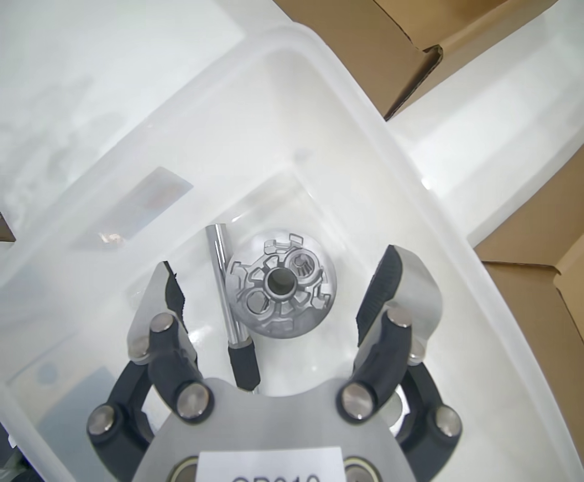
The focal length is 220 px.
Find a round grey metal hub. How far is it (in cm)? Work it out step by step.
Position in the image: (280, 280)
Endpoints: (268, 336), (292, 233)
Span in the image = sqrt((292 - 268)^2 + (336 - 233)^2) = 106 px
True span ≈ 5.2 cm
Depth = focal length * true span / span in the image = 220 * 5.2 / 106 = 10.8 cm
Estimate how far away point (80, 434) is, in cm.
18.1
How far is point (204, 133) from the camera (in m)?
0.17
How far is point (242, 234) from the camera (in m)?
0.17
